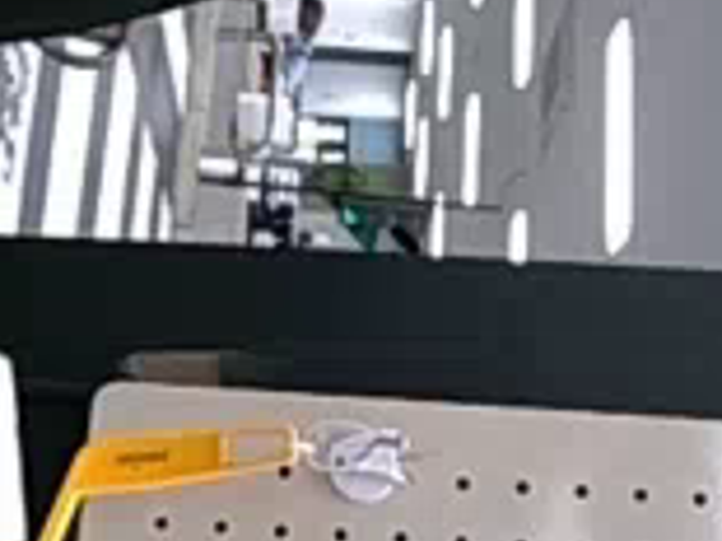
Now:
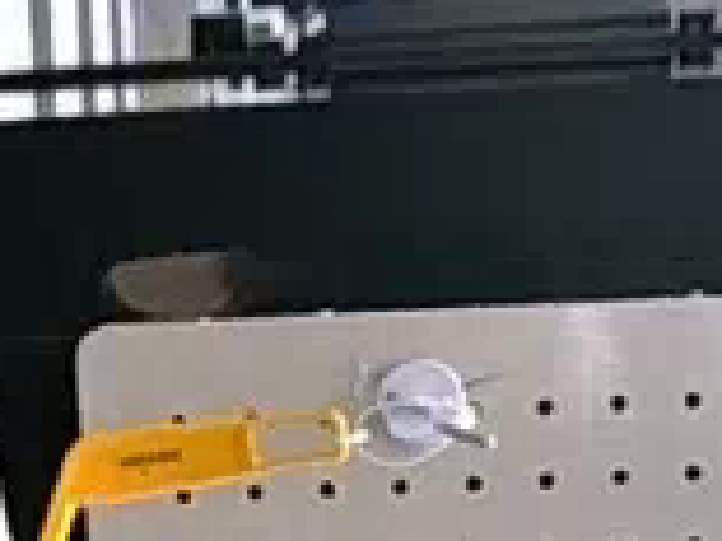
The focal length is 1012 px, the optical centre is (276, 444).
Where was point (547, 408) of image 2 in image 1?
[464, 484]
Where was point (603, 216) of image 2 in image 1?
[521, 357]
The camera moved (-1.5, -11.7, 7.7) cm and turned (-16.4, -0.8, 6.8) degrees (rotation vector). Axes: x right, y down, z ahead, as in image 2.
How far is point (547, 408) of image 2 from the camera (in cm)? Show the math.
Same point in image 1: (464, 484)
Lens distortion: small
With the camera's turn undone = (464, 484) rotated by (16.4, 0.8, -6.8) degrees = (471, 165)
Disparity in y = 165 − 408 = -243 px
Pixels from centre = 165 − 444 = -279 px
Depth = (focal length × move down − pixels from centre × move ahead) / disparity = (1012 × (-11.7) − (-279) × 7.7) / (-243) = (-11840.4 − (-2148.3)) / (-243) = -9692.1 / (-243) = 39.9 cm
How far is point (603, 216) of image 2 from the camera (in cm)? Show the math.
Same point in image 1: (521, 357)
Lens distortion: small
With the camera's turn undone = (521, 357) rotated by (16.4, 0.8, -6.8) degrees = (524, 16)
Disparity in y = 16 − 216 = -200 px
Pixels from centre = 16 − 444 = -428 px
Depth = (focal length × move down − pixels from centre × move ahead) / disparity = (1012 × (-11.7) − (-428) × 7.7) / (-200) = (-11840.4 − (-3295.6)) / (-200) = -8544.8 / (-200) = 42.7 cm
